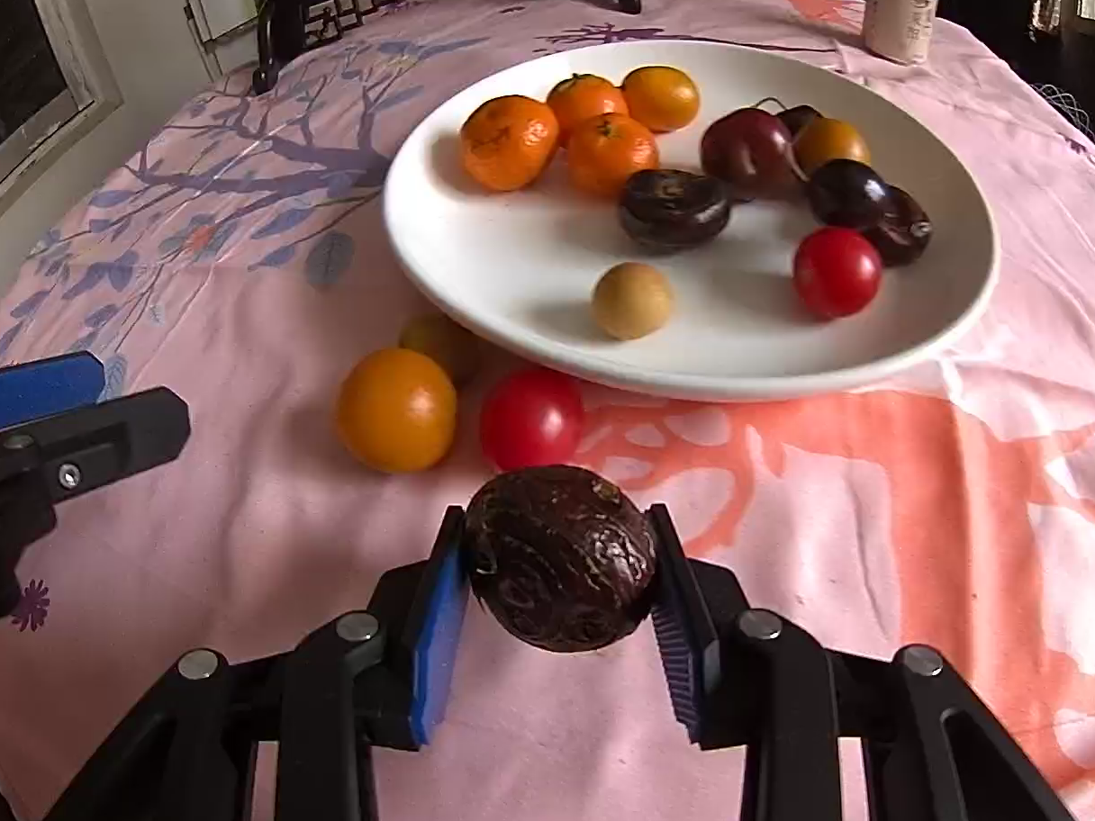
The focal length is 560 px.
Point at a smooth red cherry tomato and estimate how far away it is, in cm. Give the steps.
Location: (530, 420)
Endpoints: (479, 424), (585, 410)
Apparent size = sqrt((585 - 479)**2 + (424 - 410)**2) = 107 px
True size ~ 2.8 cm
Distance from the camera = focal length * true size / apparent size = 560 * 2.8 / 107 = 14.7 cm
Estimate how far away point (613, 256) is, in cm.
20.4
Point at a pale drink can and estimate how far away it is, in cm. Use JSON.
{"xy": [902, 13], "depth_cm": 31.7}
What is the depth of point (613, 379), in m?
0.136
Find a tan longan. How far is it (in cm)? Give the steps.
Location: (632, 301)
Endpoints: (594, 319), (667, 282)
Apparent size = sqrt((667 - 594)**2 + (319 - 282)**2) = 82 px
True size ~ 2.5 cm
Distance from the camera = focal length * true size / apparent size = 560 * 2.5 / 82 = 17.1 cm
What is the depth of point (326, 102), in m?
0.366
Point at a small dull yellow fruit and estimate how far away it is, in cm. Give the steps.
Location: (438, 344)
Endpoints: (410, 321), (478, 369)
Apparent size = sqrt((478 - 410)**2 + (369 - 321)**2) = 83 px
True size ~ 2.6 cm
Distance from the camera = focal length * true size / apparent size = 560 * 2.6 / 83 = 17.5 cm
